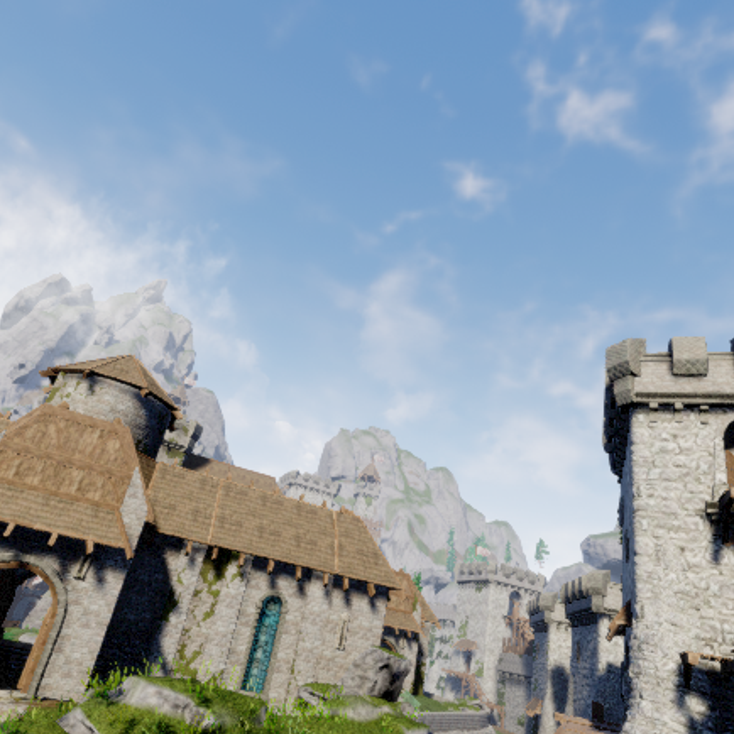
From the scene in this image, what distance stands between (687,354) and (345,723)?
827 inches

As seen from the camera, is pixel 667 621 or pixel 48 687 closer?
pixel 48 687

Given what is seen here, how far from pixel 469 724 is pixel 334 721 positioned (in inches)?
1047

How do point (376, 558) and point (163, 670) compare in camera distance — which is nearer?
point (163, 670)

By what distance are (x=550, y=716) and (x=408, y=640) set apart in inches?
1060

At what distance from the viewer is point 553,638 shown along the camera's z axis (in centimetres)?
6148

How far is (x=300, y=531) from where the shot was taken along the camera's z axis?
25.5 metres

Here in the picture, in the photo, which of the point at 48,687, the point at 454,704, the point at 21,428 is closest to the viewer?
the point at 48,687

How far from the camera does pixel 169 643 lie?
21.1m

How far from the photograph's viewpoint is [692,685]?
62.8 feet

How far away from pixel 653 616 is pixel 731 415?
9.42 metres

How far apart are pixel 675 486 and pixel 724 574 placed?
3758mm

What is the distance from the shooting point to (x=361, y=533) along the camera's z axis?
27.2 meters

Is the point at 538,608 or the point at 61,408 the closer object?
the point at 61,408

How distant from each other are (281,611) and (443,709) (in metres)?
25.2

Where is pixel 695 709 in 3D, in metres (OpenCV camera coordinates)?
(11.72, 12.29, 18.78)

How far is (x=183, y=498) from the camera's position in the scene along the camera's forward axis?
947 inches

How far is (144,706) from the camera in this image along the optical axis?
45.6 feet

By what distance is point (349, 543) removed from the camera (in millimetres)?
26331

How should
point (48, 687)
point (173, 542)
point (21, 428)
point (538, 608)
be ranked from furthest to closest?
1. point (538, 608)
2. point (173, 542)
3. point (21, 428)
4. point (48, 687)

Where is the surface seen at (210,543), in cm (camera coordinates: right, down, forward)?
(-664, 761, 2271)

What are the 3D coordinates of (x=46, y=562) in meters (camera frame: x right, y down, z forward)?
(-10.82, 6.68, 18.05)

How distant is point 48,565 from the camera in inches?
706
